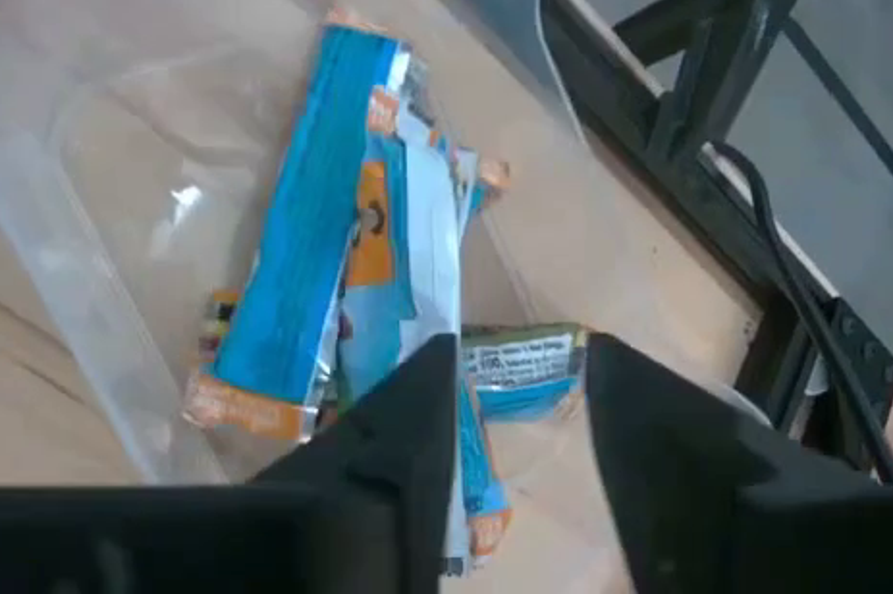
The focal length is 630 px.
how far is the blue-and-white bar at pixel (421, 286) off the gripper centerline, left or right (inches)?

Probably 0.8 inches to the left.

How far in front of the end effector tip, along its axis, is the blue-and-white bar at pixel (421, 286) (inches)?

Approx. 1.6 inches.

